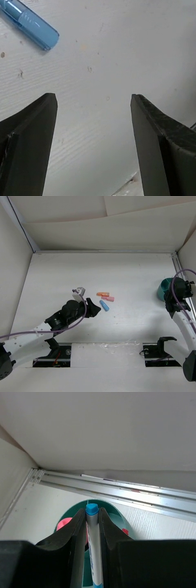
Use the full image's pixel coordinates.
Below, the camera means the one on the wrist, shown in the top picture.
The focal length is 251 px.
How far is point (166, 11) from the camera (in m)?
0.439
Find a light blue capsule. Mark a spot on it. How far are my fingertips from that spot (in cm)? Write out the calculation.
Where the fingertips would meet: pixel (92, 99), depth ≈ 14.9 cm
Light blue capsule: pixel (21, 27), depth ≈ 26.3 cm
Ahead = object depth − fingertip depth = 26.3 − 14.9 = 11.4 cm
Right of the fingertips ≈ -7.9 cm
Down from the fingertips ≈ -6.4 cm
Distance = √(ahead² + right² + down²) = √(11.4² + (-7.9)² + (-6.4)²) = 15.3 cm
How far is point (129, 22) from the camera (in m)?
0.377
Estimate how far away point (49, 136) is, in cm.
13.5
